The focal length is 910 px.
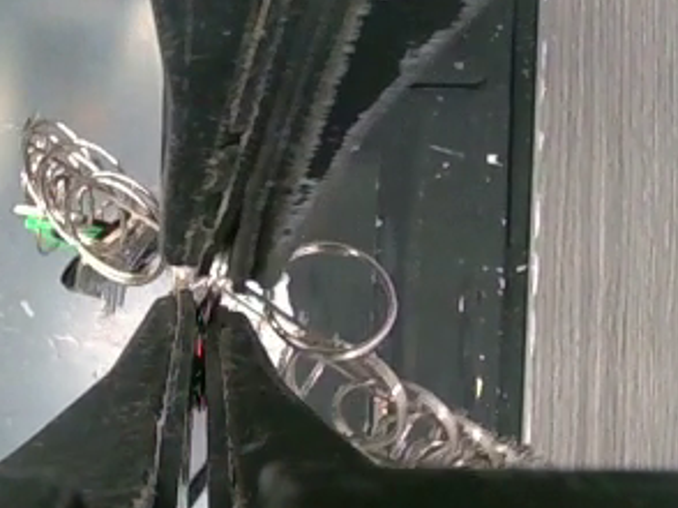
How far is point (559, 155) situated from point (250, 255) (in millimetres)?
325

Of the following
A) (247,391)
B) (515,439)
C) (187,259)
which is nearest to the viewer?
(247,391)

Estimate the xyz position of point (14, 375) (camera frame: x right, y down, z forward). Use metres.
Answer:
(-0.159, 0.060, 0.430)

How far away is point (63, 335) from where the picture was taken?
431mm

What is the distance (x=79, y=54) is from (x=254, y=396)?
1.240 feet

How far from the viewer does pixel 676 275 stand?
42.5cm

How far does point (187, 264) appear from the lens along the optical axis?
0.13m

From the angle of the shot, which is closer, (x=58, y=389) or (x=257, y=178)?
(x=257, y=178)

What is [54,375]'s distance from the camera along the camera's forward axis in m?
0.43

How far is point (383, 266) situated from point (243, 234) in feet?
1.00

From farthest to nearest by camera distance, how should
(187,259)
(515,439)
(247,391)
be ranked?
(515,439) → (187,259) → (247,391)

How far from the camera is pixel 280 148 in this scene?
0.11 m

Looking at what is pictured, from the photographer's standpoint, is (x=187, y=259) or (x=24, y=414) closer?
(x=187, y=259)

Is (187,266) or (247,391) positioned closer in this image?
(247,391)

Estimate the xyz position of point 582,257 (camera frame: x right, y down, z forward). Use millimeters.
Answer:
(108, 1, 427)

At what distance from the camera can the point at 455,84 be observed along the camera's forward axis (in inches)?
16.95

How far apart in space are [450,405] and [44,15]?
0.905 feet

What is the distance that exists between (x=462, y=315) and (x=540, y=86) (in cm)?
11.2

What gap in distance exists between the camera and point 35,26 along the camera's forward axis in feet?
1.45

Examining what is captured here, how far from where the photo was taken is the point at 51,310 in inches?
16.99

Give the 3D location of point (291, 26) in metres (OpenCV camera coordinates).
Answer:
(-0.005, -0.024, 0.094)

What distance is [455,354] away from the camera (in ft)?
1.40

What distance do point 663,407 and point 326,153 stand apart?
35.2 centimetres
